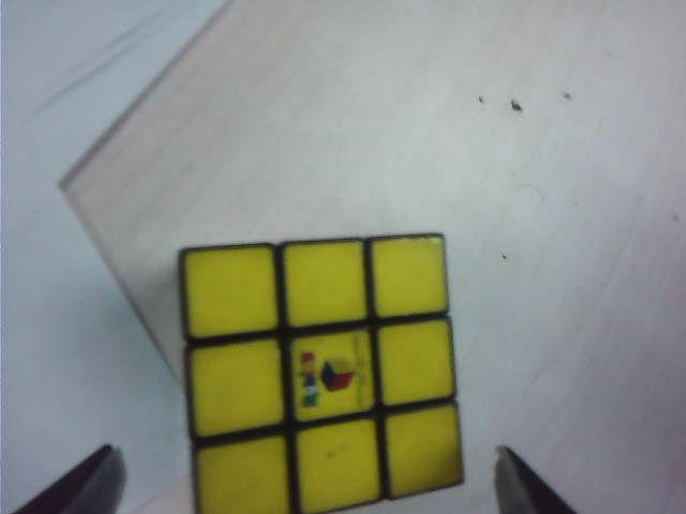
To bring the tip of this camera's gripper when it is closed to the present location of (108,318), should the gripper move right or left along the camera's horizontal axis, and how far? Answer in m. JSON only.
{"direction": "left", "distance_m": 0.060}

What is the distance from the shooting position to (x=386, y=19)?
0.550 feet

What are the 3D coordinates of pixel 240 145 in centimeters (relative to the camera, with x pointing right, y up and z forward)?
(-3.5, 3.5, 15.2)

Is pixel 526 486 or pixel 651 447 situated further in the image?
pixel 651 447

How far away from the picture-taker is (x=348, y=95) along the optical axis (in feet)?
0.534

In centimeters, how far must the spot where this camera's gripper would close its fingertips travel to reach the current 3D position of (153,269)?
7.7

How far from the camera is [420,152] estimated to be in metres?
0.170

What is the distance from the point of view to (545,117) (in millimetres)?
185

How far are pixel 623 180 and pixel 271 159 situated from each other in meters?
0.139

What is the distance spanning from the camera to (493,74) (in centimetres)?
17.9

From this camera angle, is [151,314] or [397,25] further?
[397,25]

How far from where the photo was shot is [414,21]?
171 millimetres

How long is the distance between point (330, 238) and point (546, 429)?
4.21 inches

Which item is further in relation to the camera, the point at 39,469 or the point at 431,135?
the point at 431,135

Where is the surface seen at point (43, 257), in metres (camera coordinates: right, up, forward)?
(-0.085, 0.000, 0.135)

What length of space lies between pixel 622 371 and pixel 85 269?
19.2cm

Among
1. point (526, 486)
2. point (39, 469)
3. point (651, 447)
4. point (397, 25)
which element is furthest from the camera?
point (651, 447)

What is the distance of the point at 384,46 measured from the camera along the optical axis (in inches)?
6.58

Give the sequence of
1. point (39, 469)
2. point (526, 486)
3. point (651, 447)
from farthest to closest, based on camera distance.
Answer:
point (651, 447)
point (39, 469)
point (526, 486)

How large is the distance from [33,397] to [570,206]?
0.616 ft

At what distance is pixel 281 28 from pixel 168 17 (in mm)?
34

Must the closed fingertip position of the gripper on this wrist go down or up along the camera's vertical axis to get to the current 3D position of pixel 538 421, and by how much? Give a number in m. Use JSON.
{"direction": "down", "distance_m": 0.022}

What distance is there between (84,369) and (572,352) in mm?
165

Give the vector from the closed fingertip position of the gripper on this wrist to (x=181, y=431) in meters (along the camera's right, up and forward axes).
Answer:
(-0.041, -0.013, 0.049)

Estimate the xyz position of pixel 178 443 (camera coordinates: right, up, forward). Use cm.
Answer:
(-5.1, -5.4, 14.3)

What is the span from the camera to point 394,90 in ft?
0.550

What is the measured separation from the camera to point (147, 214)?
0.471 feet
